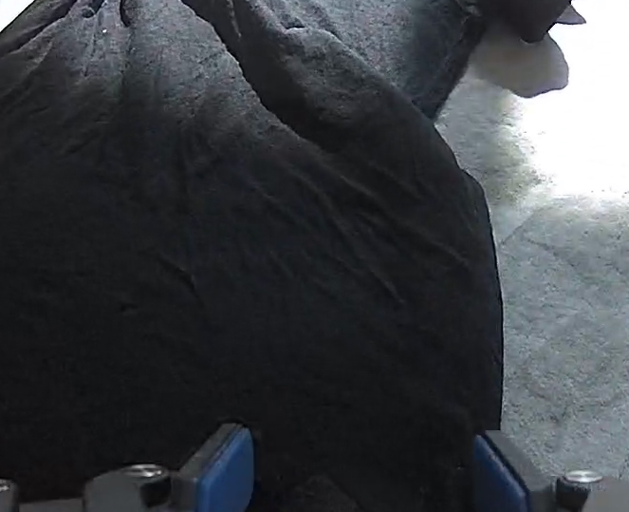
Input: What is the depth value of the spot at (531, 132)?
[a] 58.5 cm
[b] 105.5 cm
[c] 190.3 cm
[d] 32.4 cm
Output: d
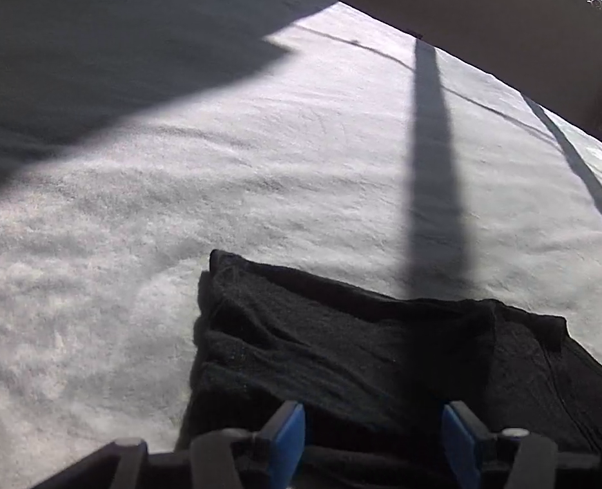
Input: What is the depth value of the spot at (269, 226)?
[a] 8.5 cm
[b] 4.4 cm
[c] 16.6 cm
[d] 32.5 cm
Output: d
